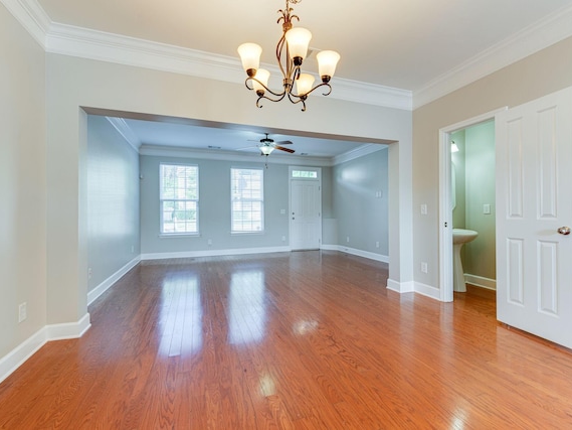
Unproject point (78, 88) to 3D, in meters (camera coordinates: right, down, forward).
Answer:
(-1.85, -1.13, 2.41)

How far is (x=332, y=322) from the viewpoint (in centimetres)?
265

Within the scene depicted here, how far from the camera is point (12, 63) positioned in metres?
1.90

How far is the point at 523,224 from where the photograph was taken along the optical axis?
7.85ft

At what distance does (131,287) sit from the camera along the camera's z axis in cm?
395

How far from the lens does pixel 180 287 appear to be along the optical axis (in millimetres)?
3935

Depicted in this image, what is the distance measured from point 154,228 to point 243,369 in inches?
211

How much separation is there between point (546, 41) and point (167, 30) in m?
3.28

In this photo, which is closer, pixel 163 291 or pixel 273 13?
pixel 273 13

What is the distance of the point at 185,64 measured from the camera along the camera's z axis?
272 cm

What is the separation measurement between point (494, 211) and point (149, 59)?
466cm

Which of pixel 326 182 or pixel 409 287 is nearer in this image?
pixel 409 287

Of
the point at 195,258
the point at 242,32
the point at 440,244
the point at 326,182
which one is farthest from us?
the point at 326,182

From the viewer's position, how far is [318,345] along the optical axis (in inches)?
85.5

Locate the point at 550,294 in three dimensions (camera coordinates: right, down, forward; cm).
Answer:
(216, 65, 220)

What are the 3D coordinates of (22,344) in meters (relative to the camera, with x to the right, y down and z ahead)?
(-1.94, 0.96, 1.99)

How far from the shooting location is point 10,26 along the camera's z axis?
1.89 meters

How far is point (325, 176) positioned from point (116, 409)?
7.23 meters

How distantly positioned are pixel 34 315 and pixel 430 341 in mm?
3240

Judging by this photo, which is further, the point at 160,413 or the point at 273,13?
the point at 273,13

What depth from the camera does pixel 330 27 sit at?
233 centimetres

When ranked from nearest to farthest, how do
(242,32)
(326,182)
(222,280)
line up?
(242,32)
(222,280)
(326,182)

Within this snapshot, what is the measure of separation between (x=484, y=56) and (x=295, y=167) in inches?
204
